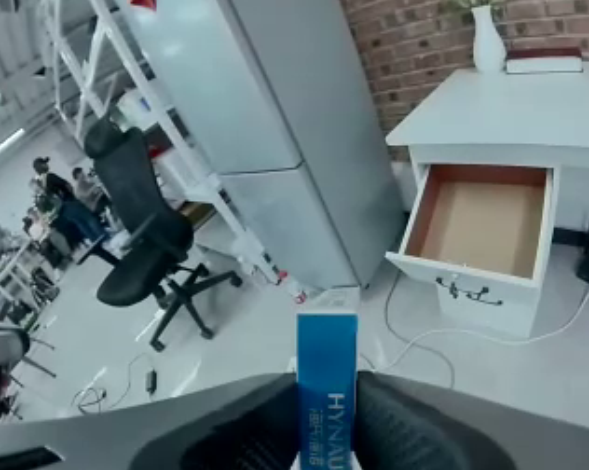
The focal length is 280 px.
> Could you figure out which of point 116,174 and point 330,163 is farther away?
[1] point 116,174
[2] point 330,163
[1] point 116,174
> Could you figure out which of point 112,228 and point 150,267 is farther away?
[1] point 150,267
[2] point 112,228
[2] point 112,228
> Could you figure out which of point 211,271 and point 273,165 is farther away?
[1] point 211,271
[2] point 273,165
[1] point 211,271
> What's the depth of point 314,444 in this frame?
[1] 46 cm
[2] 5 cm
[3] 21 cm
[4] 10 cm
[4] 10 cm
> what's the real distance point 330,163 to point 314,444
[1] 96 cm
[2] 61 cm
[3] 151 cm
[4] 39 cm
[1] 96 cm
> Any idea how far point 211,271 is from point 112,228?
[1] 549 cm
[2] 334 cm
[2] 334 cm
